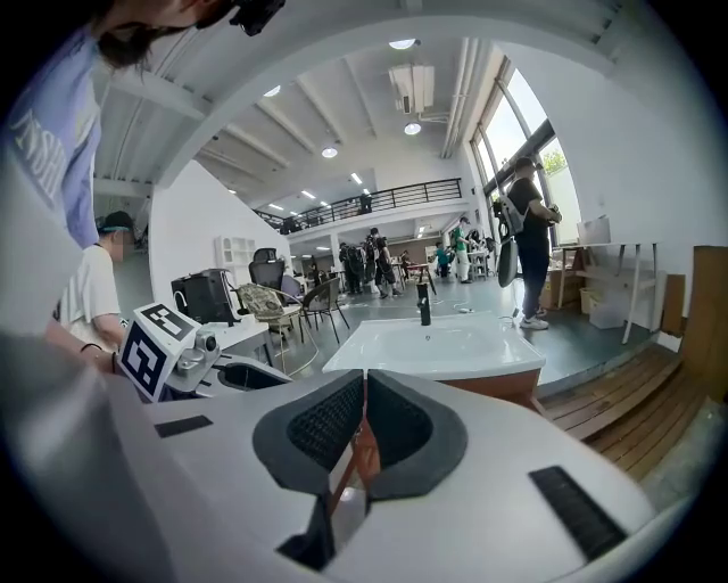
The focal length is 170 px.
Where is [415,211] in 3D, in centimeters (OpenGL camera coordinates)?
(180.5, 268.1, -585.1)

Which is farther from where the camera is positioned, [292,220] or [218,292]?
[292,220]

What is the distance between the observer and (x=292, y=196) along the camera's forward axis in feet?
22.335

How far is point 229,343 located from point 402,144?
768.7 centimetres

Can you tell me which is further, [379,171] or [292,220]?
[292,220]

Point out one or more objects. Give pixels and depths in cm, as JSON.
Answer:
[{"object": "sink", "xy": [455, 341], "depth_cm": 60.2}]

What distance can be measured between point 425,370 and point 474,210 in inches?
235.30

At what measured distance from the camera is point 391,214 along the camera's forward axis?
608.0cm

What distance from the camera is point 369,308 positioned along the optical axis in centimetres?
314.3

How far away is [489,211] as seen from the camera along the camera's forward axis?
4184 millimetres

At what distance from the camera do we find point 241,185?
19.307 ft

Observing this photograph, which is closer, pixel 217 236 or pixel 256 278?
pixel 256 278

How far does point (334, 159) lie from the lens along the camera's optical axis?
596.3 cm

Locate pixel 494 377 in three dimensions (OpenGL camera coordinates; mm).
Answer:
(317, -229, -337)

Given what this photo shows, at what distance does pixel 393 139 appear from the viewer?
213.85 inches

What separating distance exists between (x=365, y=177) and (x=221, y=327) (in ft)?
23.997

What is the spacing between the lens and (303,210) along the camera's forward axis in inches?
280.05

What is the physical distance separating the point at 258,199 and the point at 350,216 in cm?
451.0
